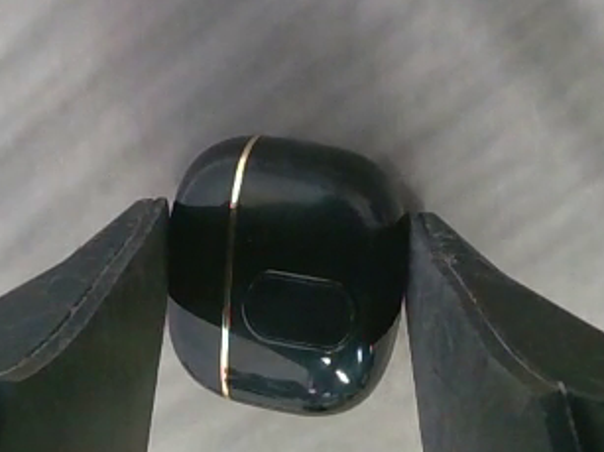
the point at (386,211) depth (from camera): 0.133 meters
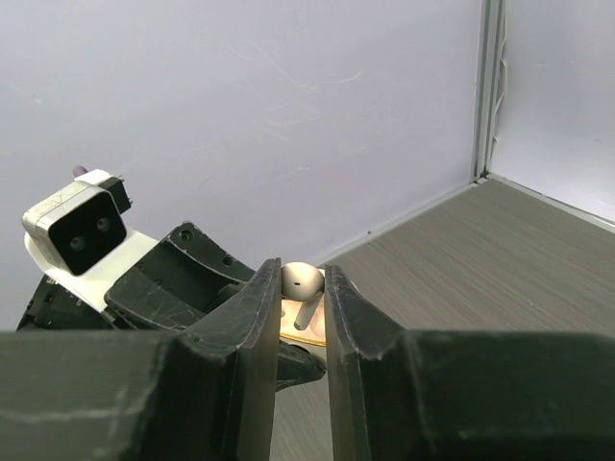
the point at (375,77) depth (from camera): 0.663 meters
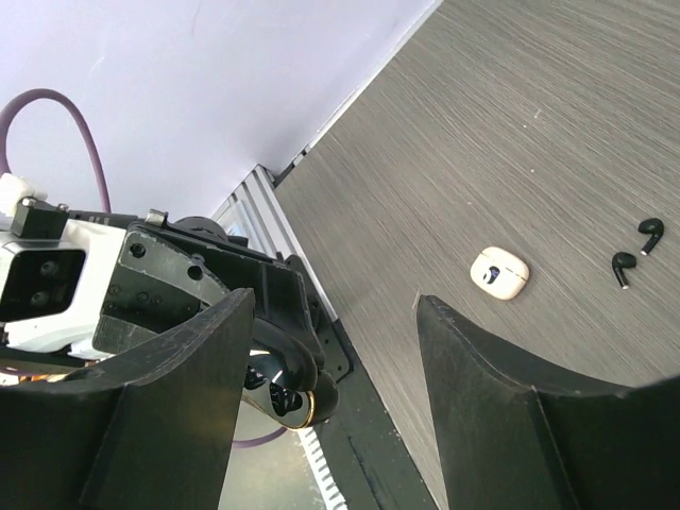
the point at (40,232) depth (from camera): 0.217 meters
